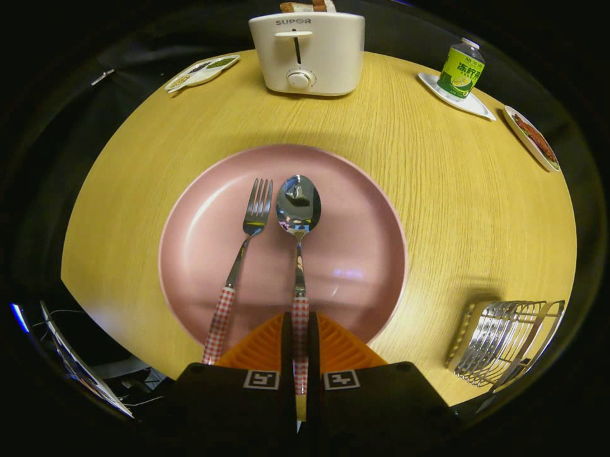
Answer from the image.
Question: please estimate depth for the spot at pixel x=269, y=184
Give it in cm.
Answer: 18.3 cm

Question: Which is the more faraway one, the spot at pixel x=379, y=131 or the spot at pixel x=196, y=223?
Answer: the spot at pixel x=379, y=131

Question: Find the depth of the spot at pixel x=329, y=143. Give it in cm.
Answer: 20.1 cm

Question: How far from the camera would you say the spot at pixel x=309, y=156 is in cm?
Answer: 17.3 cm

Question: Camera distance of the spot at pixel x=353, y=211 in cm?
Answer: 17.1 cm

Question: how far is the spot at pixel x=309, y=156 from the spot at pixel x=353, y=211 in real life
Give it in cm.
Answer: 6.6 cm

